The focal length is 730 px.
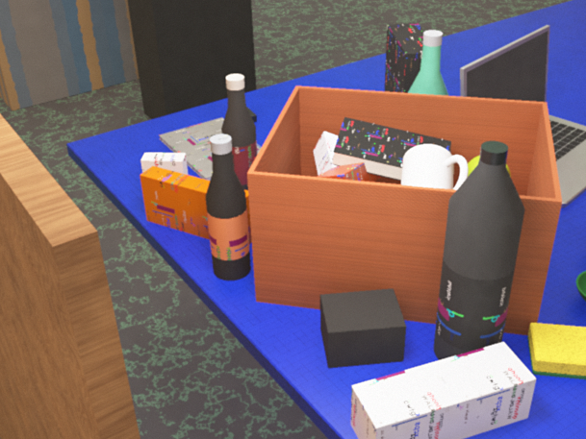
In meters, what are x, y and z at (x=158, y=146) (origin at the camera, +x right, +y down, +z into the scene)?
(-0.280, -0.152, 1.524)

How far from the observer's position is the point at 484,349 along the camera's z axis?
0.898 meters

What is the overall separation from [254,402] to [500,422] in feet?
3.438

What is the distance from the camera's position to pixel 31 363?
0.552 meters

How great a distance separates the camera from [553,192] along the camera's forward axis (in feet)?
3.027

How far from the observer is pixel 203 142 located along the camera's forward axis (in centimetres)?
151.4

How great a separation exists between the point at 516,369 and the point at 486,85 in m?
0.676

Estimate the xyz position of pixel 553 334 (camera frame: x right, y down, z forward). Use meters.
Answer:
(0.348, 0.154, 0.974)

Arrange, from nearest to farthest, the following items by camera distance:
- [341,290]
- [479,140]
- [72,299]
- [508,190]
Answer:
[72,299], [508,190], [341,290], [479,140]

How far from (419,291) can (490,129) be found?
32.6 cm

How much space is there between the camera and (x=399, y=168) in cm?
107.2

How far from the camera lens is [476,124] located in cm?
117.5

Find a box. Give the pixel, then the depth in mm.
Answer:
(362, 328), 942 mm

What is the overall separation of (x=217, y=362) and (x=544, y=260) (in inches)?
47.05

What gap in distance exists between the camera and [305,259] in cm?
102.8

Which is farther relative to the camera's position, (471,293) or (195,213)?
(195,213)

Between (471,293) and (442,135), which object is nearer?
(471,293)

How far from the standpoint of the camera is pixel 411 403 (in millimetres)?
827

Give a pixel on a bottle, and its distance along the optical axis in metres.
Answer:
[227,214], 1.069 metres
